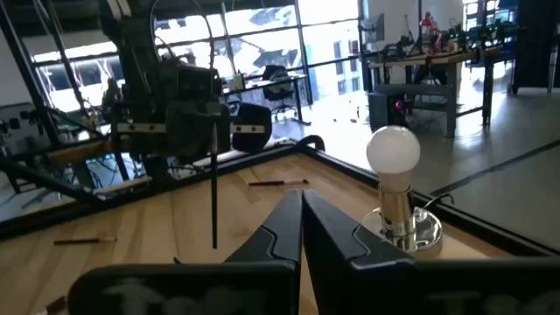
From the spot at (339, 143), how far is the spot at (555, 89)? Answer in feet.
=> 10.1
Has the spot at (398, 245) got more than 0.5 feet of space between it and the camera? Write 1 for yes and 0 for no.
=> 1
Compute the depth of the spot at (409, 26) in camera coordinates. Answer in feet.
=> 12.3
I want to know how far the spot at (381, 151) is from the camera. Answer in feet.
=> 1.1
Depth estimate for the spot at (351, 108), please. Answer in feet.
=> 14.8
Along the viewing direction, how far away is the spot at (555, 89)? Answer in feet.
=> 12.3
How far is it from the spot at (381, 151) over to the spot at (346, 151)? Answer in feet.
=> 9.2
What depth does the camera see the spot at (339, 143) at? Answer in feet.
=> 11.0
